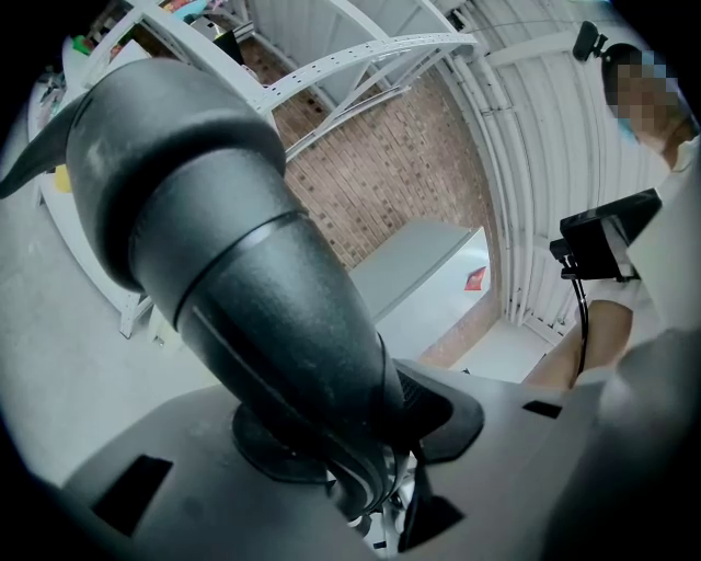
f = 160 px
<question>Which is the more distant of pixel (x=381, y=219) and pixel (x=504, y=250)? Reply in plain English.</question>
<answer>My answer is pixel (x=504, y=250).</answer>
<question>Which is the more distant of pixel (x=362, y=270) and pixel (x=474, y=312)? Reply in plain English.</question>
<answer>My answer is pixel (x=474, y=312).</answer>
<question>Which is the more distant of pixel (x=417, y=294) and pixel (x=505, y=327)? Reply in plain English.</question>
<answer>My answer is pixel (x=505, y=327).</answer>
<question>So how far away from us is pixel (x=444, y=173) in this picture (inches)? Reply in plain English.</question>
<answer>About 45.3 in from the camera.</answer>
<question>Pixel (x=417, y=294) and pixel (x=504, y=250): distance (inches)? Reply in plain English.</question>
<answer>About 80.0 in, straight-line.</answer>
